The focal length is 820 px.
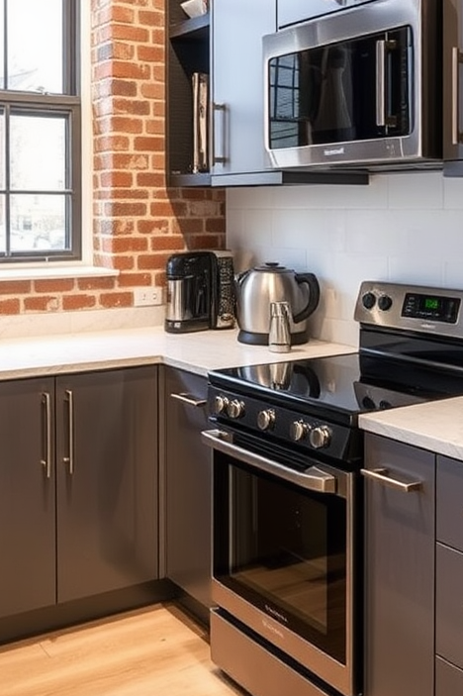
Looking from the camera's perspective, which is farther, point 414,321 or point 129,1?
point 129,1

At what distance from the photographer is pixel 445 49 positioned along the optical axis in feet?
6.61

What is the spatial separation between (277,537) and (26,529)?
2.59ft

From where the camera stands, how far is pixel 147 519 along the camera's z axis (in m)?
2.80

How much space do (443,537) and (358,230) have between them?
4.30 feet

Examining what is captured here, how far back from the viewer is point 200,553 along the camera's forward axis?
8.81 ft

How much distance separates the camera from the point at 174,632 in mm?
2792

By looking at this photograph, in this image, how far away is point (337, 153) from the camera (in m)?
2.33

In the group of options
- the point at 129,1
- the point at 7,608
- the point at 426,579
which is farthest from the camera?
the point at 129,1

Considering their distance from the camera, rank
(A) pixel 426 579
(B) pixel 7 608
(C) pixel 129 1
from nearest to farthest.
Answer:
(A) pixel 426 579, (B) pixel 7 608, (C) pixel 129 1

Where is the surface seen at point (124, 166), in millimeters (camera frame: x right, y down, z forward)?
(-424, -716, 3170)

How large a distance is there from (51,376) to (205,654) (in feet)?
3.21

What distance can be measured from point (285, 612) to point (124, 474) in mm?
716

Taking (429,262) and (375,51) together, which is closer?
(375,51)

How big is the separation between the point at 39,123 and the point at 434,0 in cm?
168

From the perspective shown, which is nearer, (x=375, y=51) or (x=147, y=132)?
(x=375, y=51)

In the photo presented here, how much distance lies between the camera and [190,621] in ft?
9.40

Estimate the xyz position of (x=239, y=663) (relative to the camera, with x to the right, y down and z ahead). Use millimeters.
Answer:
(14, 876, 2436)

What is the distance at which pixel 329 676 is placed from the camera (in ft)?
6.95

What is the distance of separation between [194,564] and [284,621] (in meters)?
0.52

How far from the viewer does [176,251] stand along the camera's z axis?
134 inches

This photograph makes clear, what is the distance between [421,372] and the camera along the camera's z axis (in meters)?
2.51

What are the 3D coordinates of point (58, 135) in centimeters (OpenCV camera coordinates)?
(-69, -86, 319)
